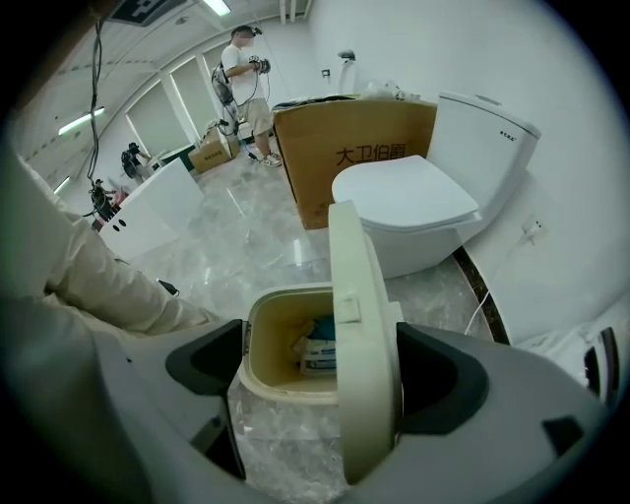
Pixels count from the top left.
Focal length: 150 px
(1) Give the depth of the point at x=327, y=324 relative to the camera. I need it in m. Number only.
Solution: 0.466
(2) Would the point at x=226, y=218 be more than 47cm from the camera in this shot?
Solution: Yes
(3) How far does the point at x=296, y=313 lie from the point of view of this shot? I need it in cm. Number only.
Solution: 40.1
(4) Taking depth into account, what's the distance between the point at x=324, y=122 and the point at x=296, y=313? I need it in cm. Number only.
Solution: 66.6
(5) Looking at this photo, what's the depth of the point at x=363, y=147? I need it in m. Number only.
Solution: 0.544
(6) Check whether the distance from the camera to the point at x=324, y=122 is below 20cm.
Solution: No
